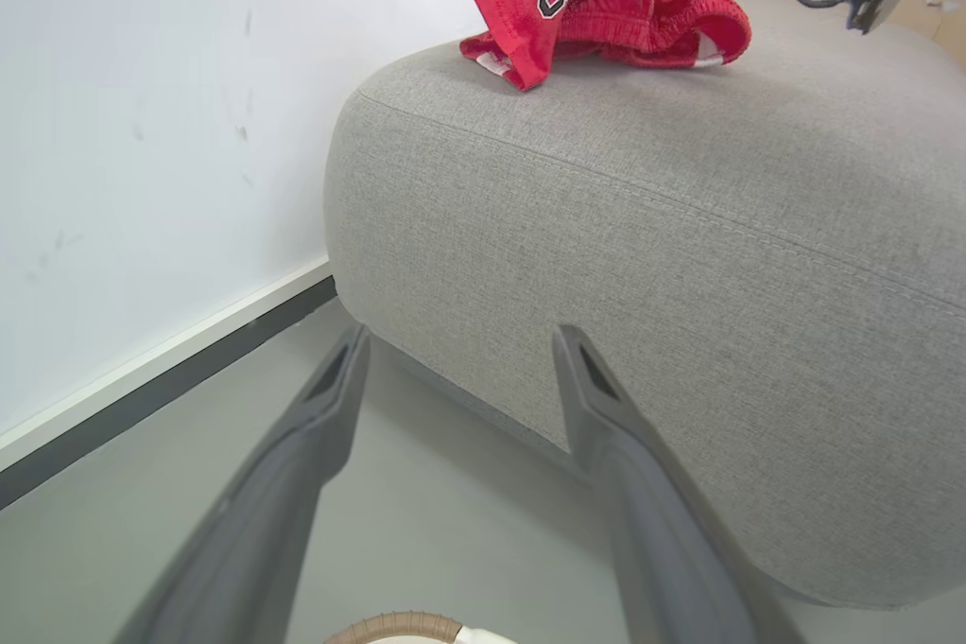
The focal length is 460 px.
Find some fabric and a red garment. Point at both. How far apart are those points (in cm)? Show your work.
Fabric: pixel (782, 215), depth ≈ 24.6 cm
Red garment: pixel (563, 8), depth ≈ 29.8 cm
Gap across the image ≈ 18.4 cm
Depth gap = 29.8 - 24.6 = 5.2 cm
Distance = √(gap across the image² + depth gap²) = √(18.4² + 5.2²) = 19.1 cm
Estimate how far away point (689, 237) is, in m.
0.261
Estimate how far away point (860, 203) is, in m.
0.240
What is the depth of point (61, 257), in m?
0.370
